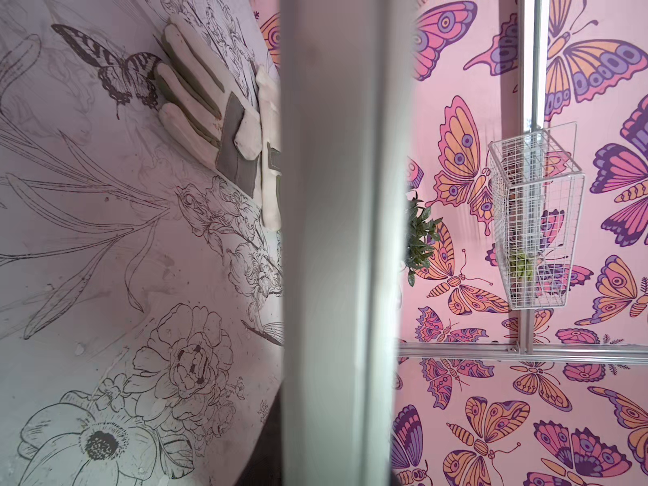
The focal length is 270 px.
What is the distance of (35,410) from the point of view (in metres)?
0.159

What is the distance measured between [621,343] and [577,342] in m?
0.091

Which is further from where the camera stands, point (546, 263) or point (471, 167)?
point (546, 263)

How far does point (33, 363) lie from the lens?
0.161m

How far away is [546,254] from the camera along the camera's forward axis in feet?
2.124

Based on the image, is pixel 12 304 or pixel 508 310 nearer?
pixel 12 304

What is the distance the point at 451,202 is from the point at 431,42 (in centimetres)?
30.3

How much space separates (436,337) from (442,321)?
0.087 metres

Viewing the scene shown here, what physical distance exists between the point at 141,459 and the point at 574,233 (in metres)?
0.814

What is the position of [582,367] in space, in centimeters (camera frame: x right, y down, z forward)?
(72.4, 32.6, 78.1)

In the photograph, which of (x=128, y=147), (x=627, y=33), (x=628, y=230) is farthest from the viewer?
(x=628, y=230)

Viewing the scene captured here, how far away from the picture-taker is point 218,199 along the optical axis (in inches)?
12.19

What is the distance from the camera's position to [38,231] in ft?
0.558

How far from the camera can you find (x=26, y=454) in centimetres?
15.4

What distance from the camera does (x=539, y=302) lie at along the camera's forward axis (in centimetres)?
72.2

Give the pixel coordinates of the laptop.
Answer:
(335, 252)

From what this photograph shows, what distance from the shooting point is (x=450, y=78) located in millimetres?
474

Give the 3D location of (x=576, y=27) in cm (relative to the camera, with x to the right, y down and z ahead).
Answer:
(37.1, -29.7, 40.2)
